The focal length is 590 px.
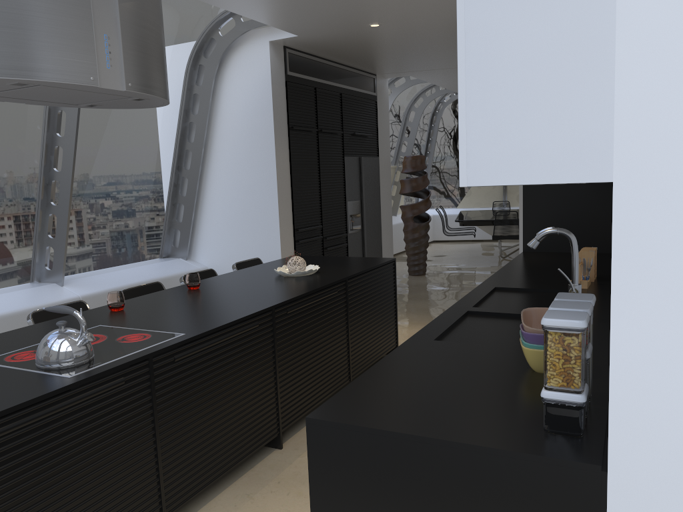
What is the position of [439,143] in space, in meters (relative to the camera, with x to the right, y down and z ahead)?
(2.16, -2.48, 13.07)

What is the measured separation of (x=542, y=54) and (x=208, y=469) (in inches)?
94.4

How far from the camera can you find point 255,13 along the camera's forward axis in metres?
4.81

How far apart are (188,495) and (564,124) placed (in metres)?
2.33

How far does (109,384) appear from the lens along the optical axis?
2.30 meters

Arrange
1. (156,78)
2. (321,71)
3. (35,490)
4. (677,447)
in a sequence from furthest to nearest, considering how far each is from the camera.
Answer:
(321,71) → (156,78) → (35,490) → (677,447)

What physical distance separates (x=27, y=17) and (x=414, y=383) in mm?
1838

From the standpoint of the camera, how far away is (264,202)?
239 inches

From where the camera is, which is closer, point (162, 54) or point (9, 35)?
point (9, 35)

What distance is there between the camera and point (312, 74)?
25.4 feet

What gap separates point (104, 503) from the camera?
2.30 m

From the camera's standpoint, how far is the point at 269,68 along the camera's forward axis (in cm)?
583

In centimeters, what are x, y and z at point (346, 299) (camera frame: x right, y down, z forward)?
(4, 31, 418)

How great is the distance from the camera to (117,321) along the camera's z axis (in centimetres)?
309

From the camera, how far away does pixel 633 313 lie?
1329 mm

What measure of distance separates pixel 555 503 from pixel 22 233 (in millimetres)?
4895

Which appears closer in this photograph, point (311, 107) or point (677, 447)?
point (677, 447)

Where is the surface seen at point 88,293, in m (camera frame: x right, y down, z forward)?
(-2.22, 0.33, 5.18)

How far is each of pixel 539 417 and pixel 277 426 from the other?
2032 mm

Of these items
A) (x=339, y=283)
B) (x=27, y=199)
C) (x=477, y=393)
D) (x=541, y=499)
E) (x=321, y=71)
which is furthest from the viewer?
(x=321, y=71)

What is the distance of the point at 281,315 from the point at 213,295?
21.6 inches

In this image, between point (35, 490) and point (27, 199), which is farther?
point (27, 199)

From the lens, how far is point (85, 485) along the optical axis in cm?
221
